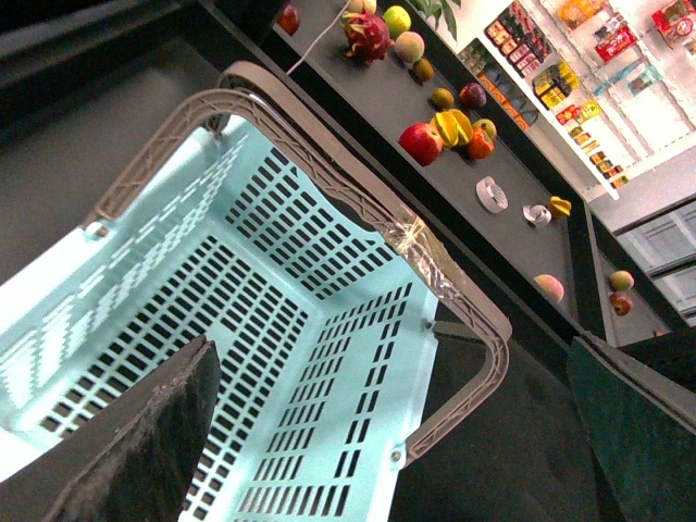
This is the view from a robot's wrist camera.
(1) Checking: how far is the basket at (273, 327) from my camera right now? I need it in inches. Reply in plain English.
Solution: Maybe 22.0 inches.
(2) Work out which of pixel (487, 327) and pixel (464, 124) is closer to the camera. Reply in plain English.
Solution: That's pixel (487, 327).
